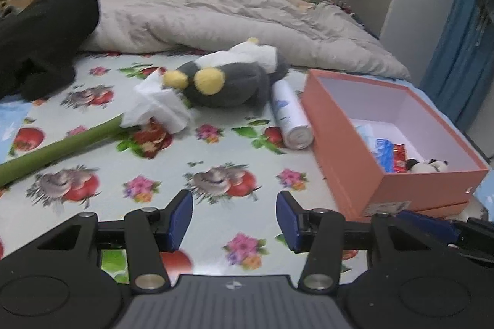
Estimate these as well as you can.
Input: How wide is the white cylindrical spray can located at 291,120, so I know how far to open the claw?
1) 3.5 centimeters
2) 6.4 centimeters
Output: 2)
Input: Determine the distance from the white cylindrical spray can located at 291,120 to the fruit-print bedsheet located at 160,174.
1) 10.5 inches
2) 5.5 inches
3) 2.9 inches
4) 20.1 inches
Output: 1)
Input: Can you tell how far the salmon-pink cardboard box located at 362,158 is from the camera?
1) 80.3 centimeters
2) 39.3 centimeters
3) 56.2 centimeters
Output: 2)
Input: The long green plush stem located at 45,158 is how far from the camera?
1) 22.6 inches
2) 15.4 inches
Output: 2)
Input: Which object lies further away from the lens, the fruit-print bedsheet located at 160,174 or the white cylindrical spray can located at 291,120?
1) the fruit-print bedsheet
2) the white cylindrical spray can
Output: 2)
